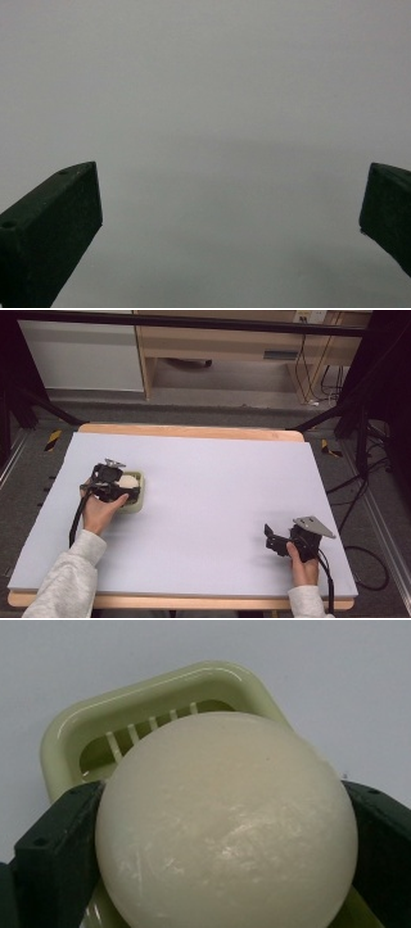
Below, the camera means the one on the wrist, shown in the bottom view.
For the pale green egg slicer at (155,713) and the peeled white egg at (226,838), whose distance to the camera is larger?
pale green egg slicer
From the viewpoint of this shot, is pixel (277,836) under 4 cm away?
No
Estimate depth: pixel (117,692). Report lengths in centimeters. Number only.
12.4
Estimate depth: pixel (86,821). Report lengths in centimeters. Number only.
7.7
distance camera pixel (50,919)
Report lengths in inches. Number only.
2.6
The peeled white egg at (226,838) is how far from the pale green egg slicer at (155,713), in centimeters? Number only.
7.5
